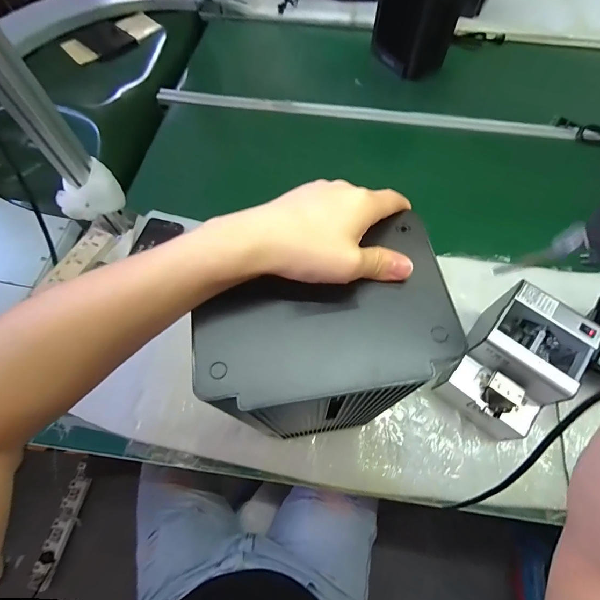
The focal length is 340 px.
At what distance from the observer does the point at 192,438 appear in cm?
54.7

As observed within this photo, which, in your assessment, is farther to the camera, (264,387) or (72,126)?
(72,126)

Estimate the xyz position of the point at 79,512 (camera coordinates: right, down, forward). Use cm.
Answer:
(-74.8, 72.0, 120.0)

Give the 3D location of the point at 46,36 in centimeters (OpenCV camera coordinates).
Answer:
(-75.1, -78.4, 104.1)

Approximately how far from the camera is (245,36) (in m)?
1.092

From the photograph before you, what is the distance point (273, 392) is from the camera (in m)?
0.232

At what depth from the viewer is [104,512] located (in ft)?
4.063

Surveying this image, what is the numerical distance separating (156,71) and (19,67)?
2.318 feet

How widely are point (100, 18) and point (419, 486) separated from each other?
4.898ft

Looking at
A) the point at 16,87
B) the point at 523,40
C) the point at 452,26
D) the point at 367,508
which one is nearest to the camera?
the point at 16,87

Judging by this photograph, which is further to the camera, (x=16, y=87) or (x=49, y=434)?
(x=49, y=434)

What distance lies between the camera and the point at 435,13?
33.11 inches

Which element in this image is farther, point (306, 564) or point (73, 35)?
point (73, 35)

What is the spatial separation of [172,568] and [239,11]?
150.1 centimetres

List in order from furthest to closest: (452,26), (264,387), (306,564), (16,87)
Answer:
1. (452,26)
2. (306,564)
3. (16,87)
4. (264,387)

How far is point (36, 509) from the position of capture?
1287 millimetres

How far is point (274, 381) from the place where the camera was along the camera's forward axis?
0.770ft

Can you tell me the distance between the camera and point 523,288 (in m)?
0.490

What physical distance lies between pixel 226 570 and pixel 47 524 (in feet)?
3.784

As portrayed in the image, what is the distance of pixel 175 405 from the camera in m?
0.571

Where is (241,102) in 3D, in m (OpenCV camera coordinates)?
(-0.153, -0.523, 0.910)

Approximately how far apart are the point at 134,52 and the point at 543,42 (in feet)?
4.141

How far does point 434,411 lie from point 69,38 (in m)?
1.419
